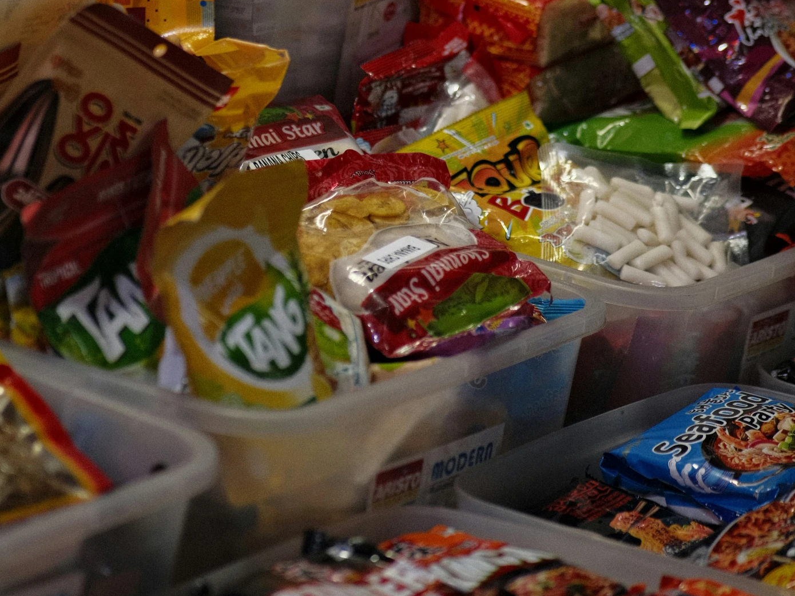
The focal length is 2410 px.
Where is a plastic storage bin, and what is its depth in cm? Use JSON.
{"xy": [366, 439], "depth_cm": 166.2}
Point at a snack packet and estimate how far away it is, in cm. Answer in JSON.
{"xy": [241, 291], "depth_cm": 160.3}
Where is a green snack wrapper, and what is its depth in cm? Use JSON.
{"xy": [650, 34], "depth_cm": 219.8}
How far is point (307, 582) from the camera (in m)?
1.513
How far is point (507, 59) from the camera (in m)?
2.247
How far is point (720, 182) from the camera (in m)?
2.120
